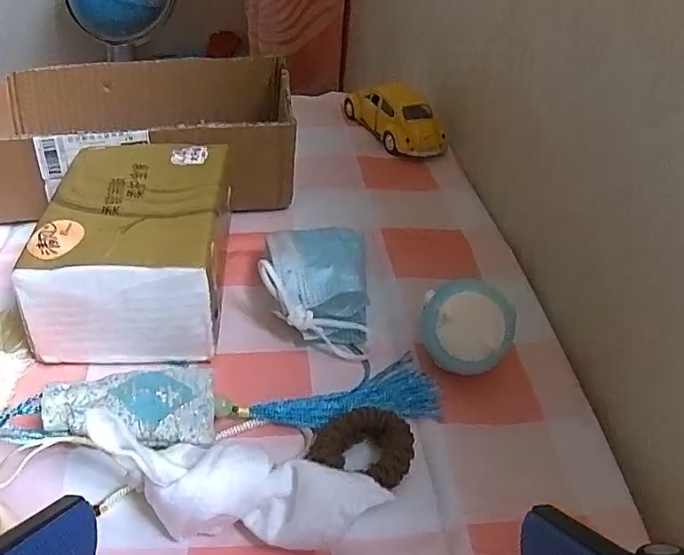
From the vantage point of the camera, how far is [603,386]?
1.036 ft

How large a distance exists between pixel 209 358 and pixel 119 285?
6.0 centimetres

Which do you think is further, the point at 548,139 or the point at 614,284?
the point at 548,139

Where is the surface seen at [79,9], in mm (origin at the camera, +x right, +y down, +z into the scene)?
(-478, -512, 1094)

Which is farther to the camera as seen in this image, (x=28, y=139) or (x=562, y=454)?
(x=28, y=139)

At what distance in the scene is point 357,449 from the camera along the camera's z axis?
11.14 inches

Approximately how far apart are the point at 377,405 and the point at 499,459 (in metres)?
0.062

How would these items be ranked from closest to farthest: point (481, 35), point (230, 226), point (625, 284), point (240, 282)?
point (625, 284), point (240, 282), point (230, 226), point (481, 35)

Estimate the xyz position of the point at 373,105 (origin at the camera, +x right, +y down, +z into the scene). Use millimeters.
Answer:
(27, -146, 551)

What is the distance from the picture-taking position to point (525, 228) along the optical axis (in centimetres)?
41.4

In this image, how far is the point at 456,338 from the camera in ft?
0.992

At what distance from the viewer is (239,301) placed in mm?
365

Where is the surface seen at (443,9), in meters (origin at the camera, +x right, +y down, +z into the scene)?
(0.091, -0.241, 0.553)

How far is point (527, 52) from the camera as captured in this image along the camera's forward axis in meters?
0.402

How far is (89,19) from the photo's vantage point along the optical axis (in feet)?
3.627

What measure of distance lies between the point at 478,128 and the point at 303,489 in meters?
0.338

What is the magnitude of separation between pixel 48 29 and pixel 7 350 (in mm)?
1203

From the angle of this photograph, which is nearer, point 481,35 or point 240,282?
point 240,282

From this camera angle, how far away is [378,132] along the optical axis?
0.550m

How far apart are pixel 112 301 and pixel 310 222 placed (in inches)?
6.74

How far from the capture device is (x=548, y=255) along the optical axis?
0.383m

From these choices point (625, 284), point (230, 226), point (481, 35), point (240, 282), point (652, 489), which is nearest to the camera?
point (652, 489)

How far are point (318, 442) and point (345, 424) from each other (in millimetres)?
15
